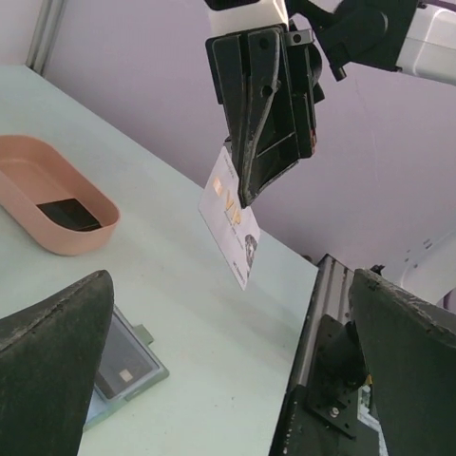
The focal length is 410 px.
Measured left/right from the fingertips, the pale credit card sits 0.1 inches to the left.
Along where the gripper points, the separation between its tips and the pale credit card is 3.5 inches.
